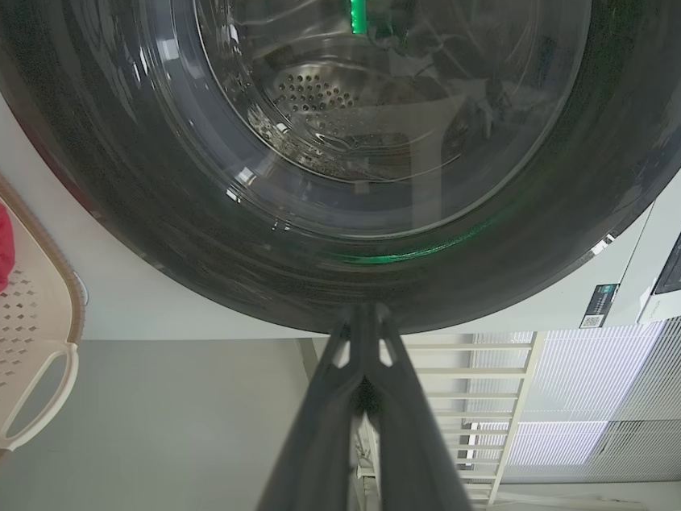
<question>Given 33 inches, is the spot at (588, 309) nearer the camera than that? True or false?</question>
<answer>True.</answer>
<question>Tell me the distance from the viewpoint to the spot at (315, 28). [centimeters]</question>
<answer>Estimated at 30.7 centimeters.</answer>
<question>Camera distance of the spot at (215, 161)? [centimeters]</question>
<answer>The depth is 34.4 centimeters.</answer>
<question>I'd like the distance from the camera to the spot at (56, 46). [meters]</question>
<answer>I'd estimate 0.262 meters.</answer>
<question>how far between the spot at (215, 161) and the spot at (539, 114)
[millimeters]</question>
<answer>It comes to 266 millimeters.</answer>
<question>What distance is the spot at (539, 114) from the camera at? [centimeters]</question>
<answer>28.6 centimeters.</answer>
